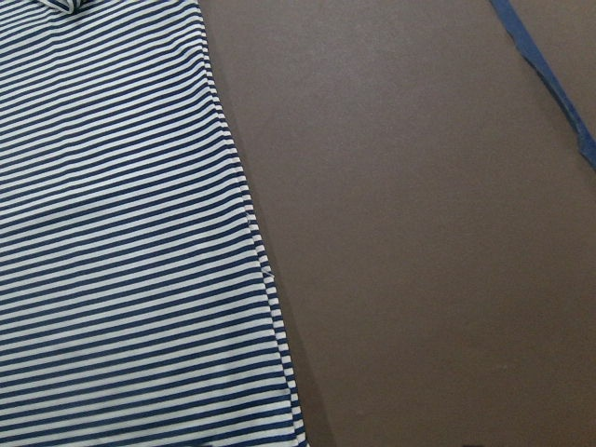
- Depth of the spot at 456,206 from the viewer?
A) 3.2 cm
B) 12.1 cm
C) 6.2 cm
D) 23.5 cm
- D
- The spot at 539,303 or the spot at 293,145: which one is farther away from the camera?
A) the spot at 293,145
B) the spot at 539,303
- A
- From the camera, how far is the spot at 329,88?
A) 17.0 cm
B) 26.4 cm
- B
- depth of the spot at 489,62
A) 14.7 cm
B) 5.1 cm
C) 8.7 cm
D) 24.9 cm
- D
